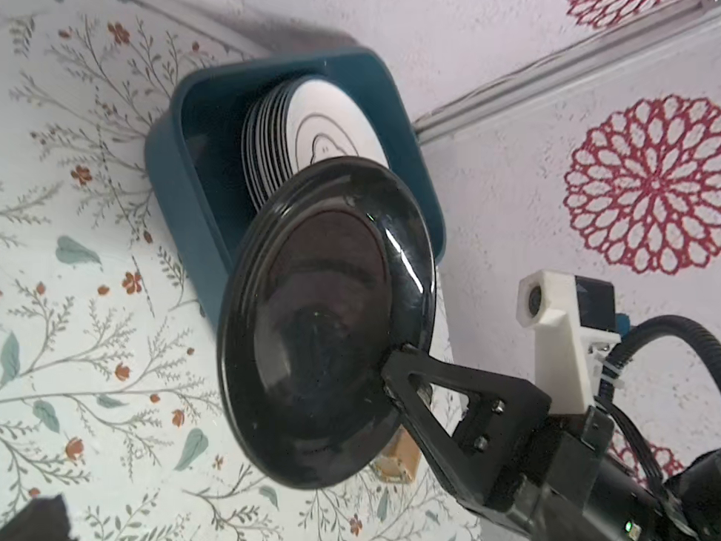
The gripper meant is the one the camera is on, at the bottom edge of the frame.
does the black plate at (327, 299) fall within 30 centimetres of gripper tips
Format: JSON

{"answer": true}

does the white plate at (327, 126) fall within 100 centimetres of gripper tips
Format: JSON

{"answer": true}

